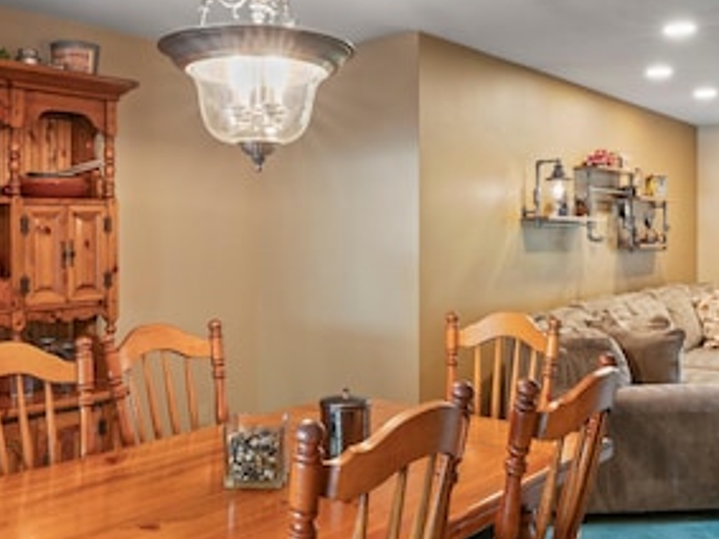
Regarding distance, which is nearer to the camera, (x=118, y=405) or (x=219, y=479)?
(x=219, y=479)

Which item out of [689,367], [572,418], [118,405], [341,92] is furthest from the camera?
[689,367]

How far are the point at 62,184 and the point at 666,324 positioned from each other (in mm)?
3360

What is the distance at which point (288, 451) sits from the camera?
2.21 meters

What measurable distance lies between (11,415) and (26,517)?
5.98ft

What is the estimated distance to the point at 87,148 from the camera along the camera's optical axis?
13.8 feet

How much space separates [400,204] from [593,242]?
2397 millimetres

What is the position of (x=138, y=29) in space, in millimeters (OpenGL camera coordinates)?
(-1110, 1192, -4377)

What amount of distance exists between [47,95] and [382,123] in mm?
1739

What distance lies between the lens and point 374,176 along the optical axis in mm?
4686

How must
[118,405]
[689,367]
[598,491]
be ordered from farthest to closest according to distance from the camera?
[689,367] → [598,491] → [118,405]

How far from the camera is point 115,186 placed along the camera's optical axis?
13.8 ft

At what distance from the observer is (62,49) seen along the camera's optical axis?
383 cm

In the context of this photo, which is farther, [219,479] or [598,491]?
[598,491]

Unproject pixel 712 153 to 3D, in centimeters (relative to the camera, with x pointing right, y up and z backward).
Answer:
(330, 106, -818)

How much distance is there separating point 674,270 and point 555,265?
2.43m

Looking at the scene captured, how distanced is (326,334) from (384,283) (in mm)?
486

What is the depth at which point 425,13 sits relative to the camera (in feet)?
13.8

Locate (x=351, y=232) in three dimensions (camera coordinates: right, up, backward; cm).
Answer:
(-4, 19, -476)

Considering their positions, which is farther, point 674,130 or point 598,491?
point 674,130

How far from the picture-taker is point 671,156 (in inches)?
305

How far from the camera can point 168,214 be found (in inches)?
180

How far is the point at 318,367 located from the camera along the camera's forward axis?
4.86m
